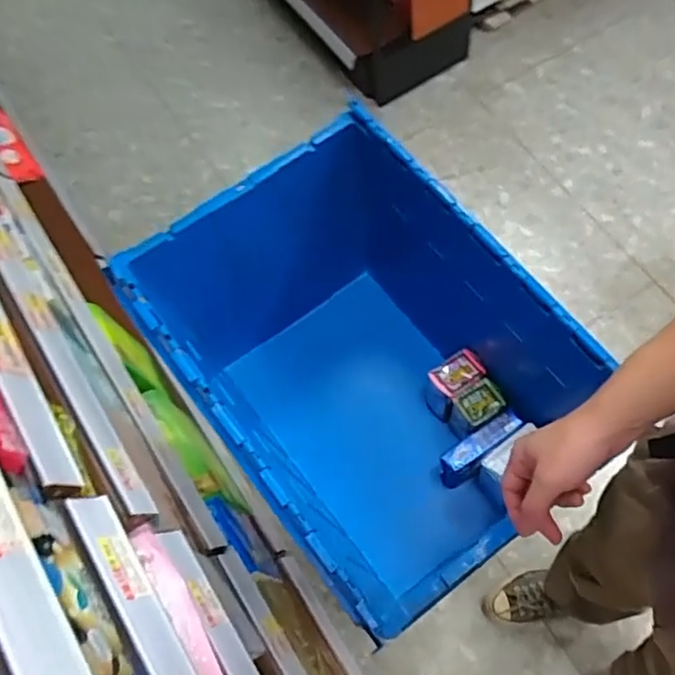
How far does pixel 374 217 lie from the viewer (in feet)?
3.643

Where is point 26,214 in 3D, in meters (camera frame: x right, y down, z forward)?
(-0.629, -0.242, 1.357)

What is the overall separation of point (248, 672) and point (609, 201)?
1.738 m

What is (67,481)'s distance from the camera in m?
0.566

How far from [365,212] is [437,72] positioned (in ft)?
4.150

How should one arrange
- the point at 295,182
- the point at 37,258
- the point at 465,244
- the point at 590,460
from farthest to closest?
the point at 37,258 → the point at 295,182 → the point at 465,244 → the point at 590,460

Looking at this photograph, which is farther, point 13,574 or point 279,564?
point 279,564

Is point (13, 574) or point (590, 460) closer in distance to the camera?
point (13, 574)

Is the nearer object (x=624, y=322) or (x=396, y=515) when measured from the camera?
(x=396, y=515)

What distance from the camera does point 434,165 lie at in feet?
6.883

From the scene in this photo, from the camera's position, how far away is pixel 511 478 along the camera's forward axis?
0.557 m

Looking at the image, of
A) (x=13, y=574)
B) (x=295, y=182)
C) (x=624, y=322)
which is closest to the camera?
(x=13, y=574)

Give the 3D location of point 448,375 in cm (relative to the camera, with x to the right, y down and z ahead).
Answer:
(18.3, 6.5, 99.2)

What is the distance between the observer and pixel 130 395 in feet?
3.750

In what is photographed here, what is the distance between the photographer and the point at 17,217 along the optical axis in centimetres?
128.4

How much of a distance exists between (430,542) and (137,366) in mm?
690

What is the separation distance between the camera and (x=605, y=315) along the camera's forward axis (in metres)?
1.742

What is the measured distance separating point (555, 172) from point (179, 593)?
1.779m

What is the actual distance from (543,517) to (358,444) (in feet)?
2.013

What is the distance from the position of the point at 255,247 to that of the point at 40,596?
0.700 metres

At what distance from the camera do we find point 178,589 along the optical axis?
0.685 metres

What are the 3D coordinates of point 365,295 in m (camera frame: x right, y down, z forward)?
(0.058, -0.077, 1.203)

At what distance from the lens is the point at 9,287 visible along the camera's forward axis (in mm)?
845
